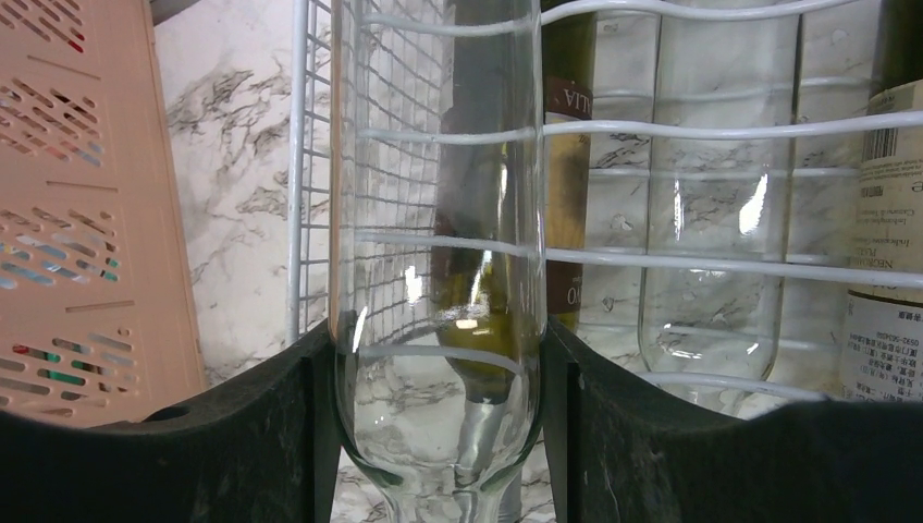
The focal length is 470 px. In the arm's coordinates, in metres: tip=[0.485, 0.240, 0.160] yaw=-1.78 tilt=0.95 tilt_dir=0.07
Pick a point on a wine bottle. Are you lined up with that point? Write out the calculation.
Wine bottle: pixel (568, 35)
Where the gripper would land, going straight down: (447, 324)
Offset right in the image: about 0.029 m
Offset up in the image: about 0.120 m
Image right, in the arm's axes = (cos(yaw), sin(yaw)) = (cos(-1.78), sin(-1.78)) = (-0.208, -0.978)
Image up, in the arm's axes = (-sin(yaw), cos(yaw)) = (0.978, -0.208)
Move = offset right * image right + offset up * image up = 0.029 * (-0.208, -0.978) + 0.120 * (0.978, -0.208) = (0.111, -0.053) m
New position = tip + move = (0.485, 0.240) + (0.111, -0.053) = (0.596, 0.187) m
Length of the move = sqrt(0.111^2 + (-0.053)^2) = 0.123 m
Lined up (within 0.02 m)? 0.123 >= 0.02, so no
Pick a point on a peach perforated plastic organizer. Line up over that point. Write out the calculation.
Peach perforated plastic organizer: pixel (100, 360)
Where the gripper would land, going straight down: (447, 324)
Offset right in the image: about -0.270 m
Offset up in the image: about -0.036 m
Image right, in the arm's axes = (cos(yaw), sin(yaw)) = (cos(-1.78), sin(-1.78)) = (-0.208, -0.978)
Image up, in the arm's axes = (-sin(yaw), cos(yaw)) = (0.978, -0.208)
Move = offset right * image right + offset up * image up = -0.270 * (-0.208, -0.978) + (-0.036) * (0.978, -0.208) = (0.021, 0.272) m
New position = tip + move = (0.485, 0.240) + (0.021, 0.272) = (0.506, 0.512) m
Length of the move = sqrt(0.021^2 + 0.272^2) = 0.273 m
Lined up before the move (within 0.02 m)? 0.273 >= 0.02, so no
